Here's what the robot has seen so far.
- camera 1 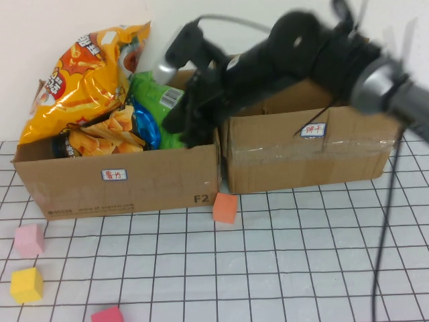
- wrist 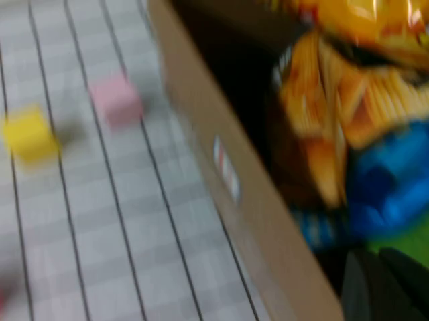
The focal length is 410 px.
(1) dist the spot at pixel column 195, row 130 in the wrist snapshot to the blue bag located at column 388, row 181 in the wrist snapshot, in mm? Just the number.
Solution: 136
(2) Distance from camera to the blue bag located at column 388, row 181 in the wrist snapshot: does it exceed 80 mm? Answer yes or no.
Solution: Yes
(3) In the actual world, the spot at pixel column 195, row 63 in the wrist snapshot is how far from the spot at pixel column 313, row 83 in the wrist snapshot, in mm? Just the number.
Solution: 78
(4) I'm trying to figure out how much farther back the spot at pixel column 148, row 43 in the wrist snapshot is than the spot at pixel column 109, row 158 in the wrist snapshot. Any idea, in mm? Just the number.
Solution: 61
